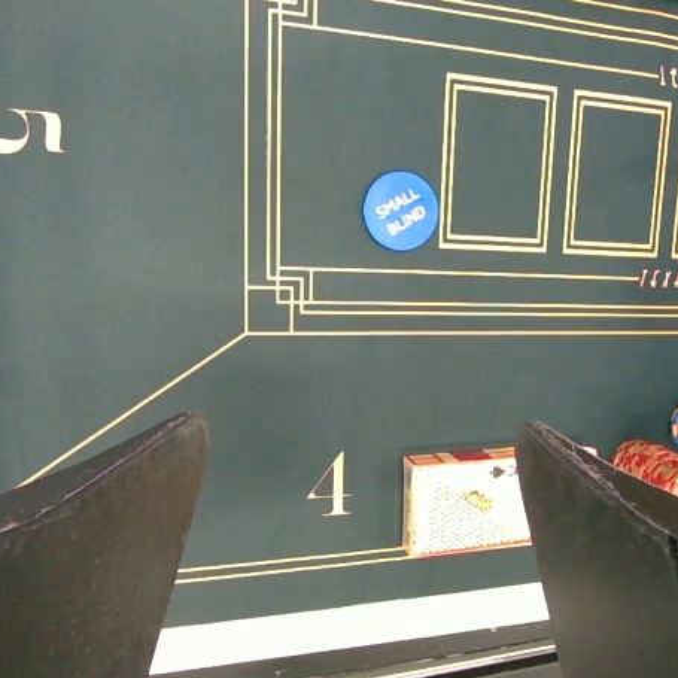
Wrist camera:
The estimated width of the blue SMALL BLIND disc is 0.047 meters.
